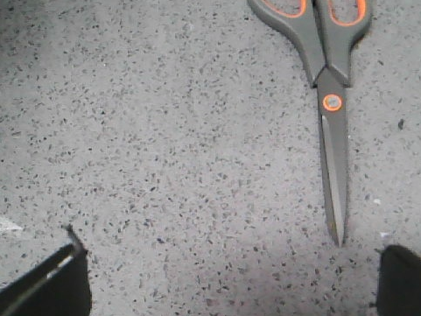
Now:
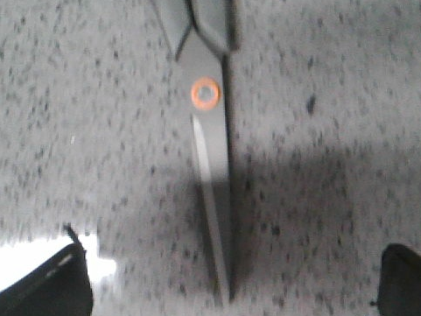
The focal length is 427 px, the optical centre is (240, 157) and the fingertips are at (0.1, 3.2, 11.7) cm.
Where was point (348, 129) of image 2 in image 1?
out of view
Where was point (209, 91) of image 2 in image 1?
[335, 101]
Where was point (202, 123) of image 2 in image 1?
[328, 119]
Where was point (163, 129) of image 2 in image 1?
[297, 126]
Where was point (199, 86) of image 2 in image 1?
[328, 98]
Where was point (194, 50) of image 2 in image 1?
[327, 79]
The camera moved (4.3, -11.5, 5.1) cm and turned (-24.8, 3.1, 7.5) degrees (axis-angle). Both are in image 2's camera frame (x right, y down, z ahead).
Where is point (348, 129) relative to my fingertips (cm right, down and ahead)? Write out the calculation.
In image 1: out of view, so can't triangulate
Estimated depth ~ 17.3 cm
Right of the camera = (x - centre x) * depth / focal length = (348 - 240) * 17.3 / 427 = 4.4 cm
Down from the camera = (y - centre y) * depth / focal length = (129 - 157) * 17.3 / 427 = -1.1 cm
Offset = (right, down, depth) - fingertips = (4.4, -1.1, 17.3) - (0.1, 3.2, 11.7) = (4.3, -4.3, 5.6) cm
Between the fingers? no
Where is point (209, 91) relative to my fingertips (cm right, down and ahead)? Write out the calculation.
In image 1: (335, 101)
Lens distortion: small
Corrected for the turn = (335, 101) rotated by (24.8, -3.1, -7.5) degrees = (302, -124)
Parallax in y = -124 - 91 = -215 px
Pixels from centre = -124 - 157 = -281 px
Depth = (focal length * move down - pixels from centre * move ahead) / parallax = (427 * (-11.5) - (-281) * 5.1) / (-215) = (-4910.5 - (-1433.1)) / (-215) = -3477.4 / (-215) = 16.2 cm
Right of the camera = (x - centre x) * depth / focal length = (209 - 240) * 16.2 / 427 = -1.2 cm
Down from the camera = (y - centre y) * depth / focal length = (91 - 157) * 16.2 / 427 = -2.5 cm
Offset = (right, down, depth) - fingertips = (-1.2, -2.5, 16.2) - (0.1, 3.2, 11.7) = (-1.3, -5.7, 4.5) cm
Between the fingers? no
